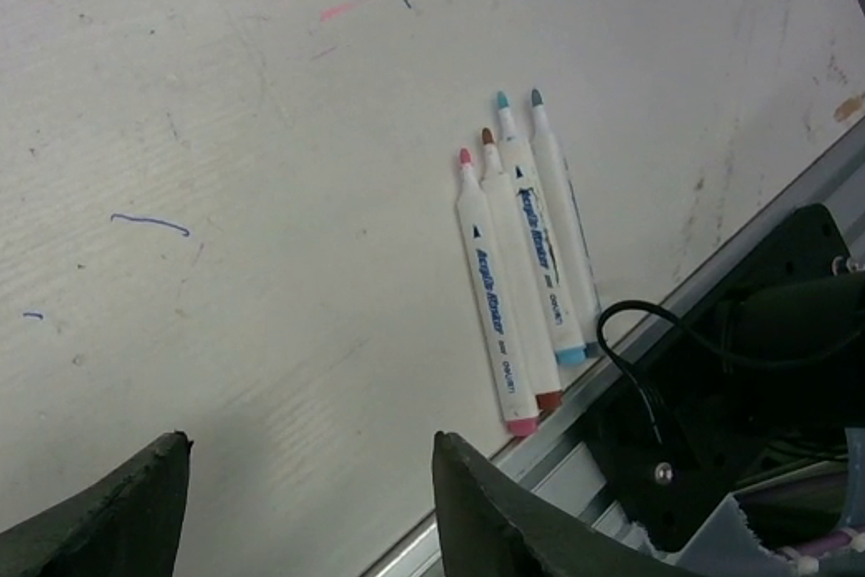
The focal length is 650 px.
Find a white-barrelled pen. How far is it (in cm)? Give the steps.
Pixel: (517, 402)
Opposite edges: (460, 167), (525, 434)
Size in the image = √((525 − 460)² + (434 − 167)²) = 275 px
Real size ≈ 10.6 cm
Depth = focal length × real size ÷ size in the image = 650 × 10.6 ÷ 275 = 25.1 cm
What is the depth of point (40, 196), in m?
0.190
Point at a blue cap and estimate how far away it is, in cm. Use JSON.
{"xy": [569, 357], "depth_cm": 25.7}
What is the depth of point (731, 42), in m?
0.333
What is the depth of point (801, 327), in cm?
24.8
